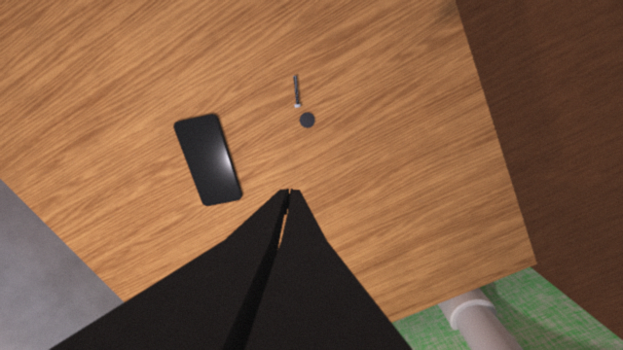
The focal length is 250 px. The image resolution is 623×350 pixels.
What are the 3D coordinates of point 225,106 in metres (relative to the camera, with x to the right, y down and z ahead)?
(-0.129, -0.103, 0.377)

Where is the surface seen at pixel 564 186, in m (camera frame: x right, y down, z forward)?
(1.328, 0.059, 1.326)

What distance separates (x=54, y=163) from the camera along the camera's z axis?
402mm

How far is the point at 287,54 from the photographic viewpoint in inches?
14.00

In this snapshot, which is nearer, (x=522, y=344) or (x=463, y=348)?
(x=522, y=344)

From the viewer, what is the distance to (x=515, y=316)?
1.528 ft

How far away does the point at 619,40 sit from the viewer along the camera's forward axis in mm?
1109

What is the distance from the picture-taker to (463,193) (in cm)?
42.5

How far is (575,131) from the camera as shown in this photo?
123.5 centimetres

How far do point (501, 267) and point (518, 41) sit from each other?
1.133m

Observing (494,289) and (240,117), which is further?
(494,289)

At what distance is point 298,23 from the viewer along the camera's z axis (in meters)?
0.344

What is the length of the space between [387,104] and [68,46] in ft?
1.503

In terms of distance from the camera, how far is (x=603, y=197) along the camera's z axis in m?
1.349

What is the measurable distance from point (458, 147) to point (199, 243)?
18.40 inches

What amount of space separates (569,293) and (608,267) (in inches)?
9.97

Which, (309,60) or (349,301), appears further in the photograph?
(309,60)
